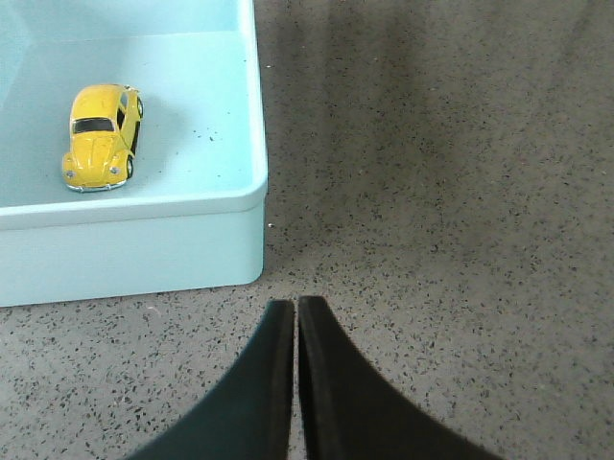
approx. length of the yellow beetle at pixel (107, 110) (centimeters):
8.5
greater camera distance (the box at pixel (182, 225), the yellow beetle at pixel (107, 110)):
yellow beetle
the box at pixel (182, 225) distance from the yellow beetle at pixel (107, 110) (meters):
0.164
